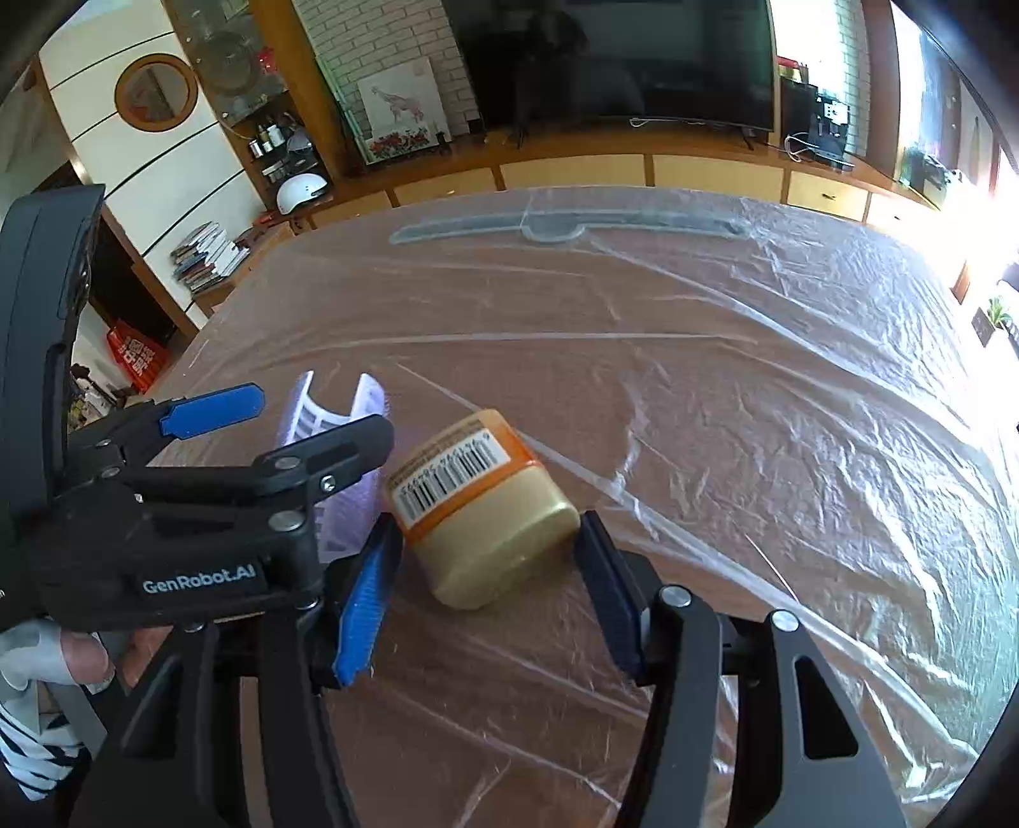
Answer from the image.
Input: Between the orange barcode label @ (x=455, y=474) and the table @ (x=699, y=383), how far is it (cm)?
Output: 11.4 cm
Input: Compute the real length of the orange barcode label @ (x=455, y=474). [cm]
Output: 4.1 cm
Input: Tell me how far into the scene the orange barcode label @ (x=455, y=474) sits, measured from the camera. [cm]
Output: 10.3 cm
